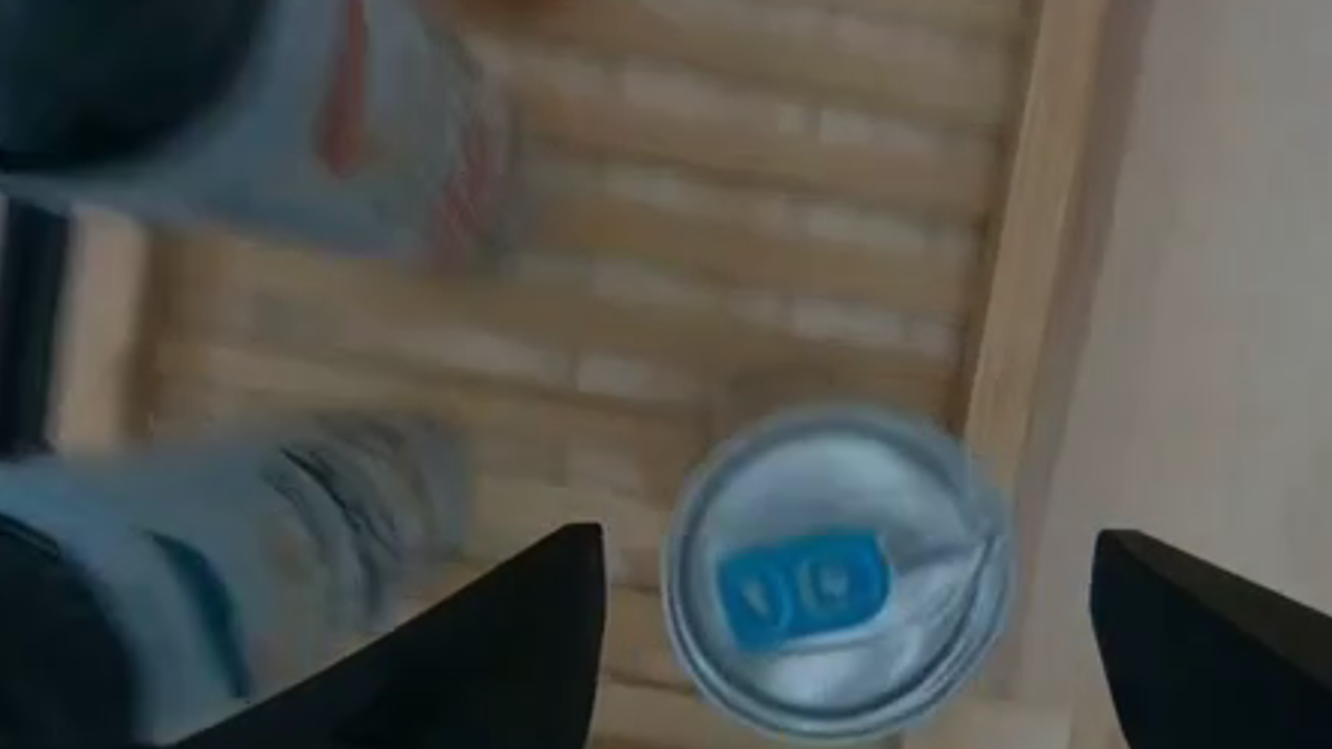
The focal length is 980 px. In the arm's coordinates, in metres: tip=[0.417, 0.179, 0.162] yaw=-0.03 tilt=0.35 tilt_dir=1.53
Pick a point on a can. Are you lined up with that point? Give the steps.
Can: pixel (843, 524)
Where the gripper would land: (855, 543)
Gap right in the picture ≈ -0.002 m
Gap up in the picture ≈ 0.003 m
Picture right, in the arm's axes = (cos(yaw), sin(yaw)) = (cos(-0.03), sin(-0.03)) = (1.000, -0.030)
Picture up, in the arm's axes = (-sin(yaw), cos(yaw)) = (0.030, 1.000)
Move = gap right * picture right + gap up * picture up = -0.002 * (1.000, -0.030) + 0.003 * (0.030, 1.000) = (-0.002, 0.003) m
Target = tip + move = (0.417, 0.179) + (-0.002, 0.003) = (0.415, 0.182) m
Length of the move = sqrt((-0.002)^2 + 0.003^2) = 0.004 m
Lined up (within 0.02 m)? 0.004 < 0.02, so yes
